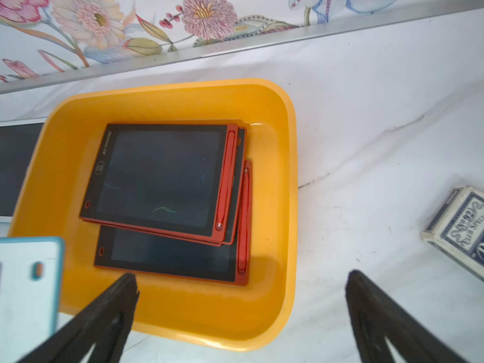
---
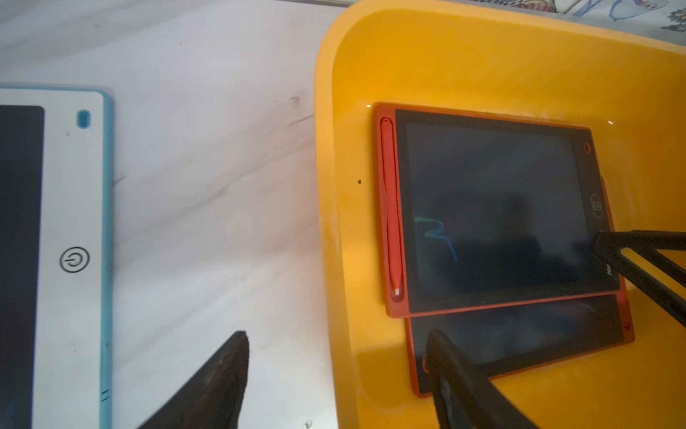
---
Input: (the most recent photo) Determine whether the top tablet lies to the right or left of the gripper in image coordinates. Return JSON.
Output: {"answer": "right"}
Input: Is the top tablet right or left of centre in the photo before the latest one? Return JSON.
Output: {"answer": "left"}
